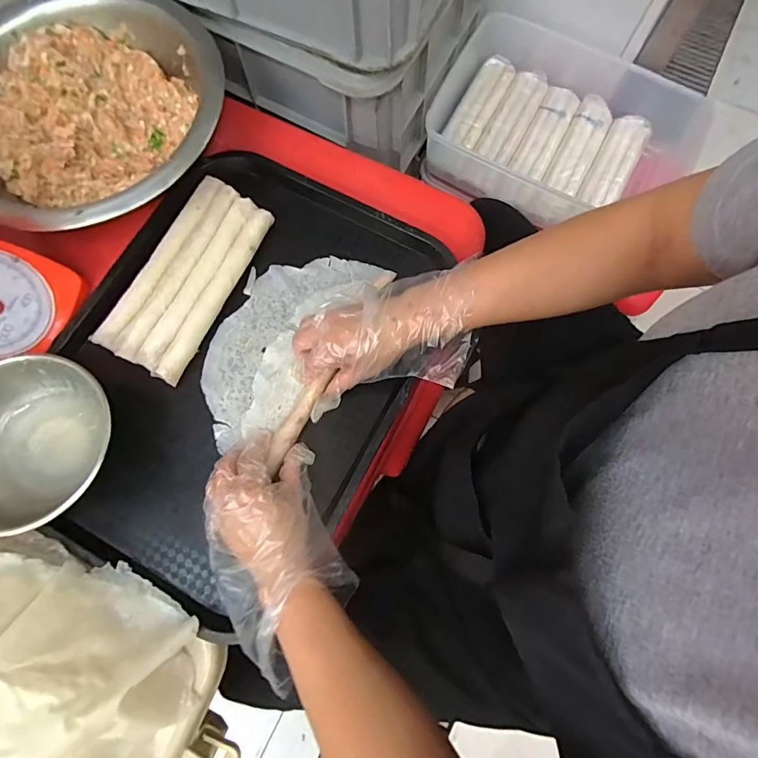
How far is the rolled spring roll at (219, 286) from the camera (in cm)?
47.0
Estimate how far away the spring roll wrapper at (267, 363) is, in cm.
46.2
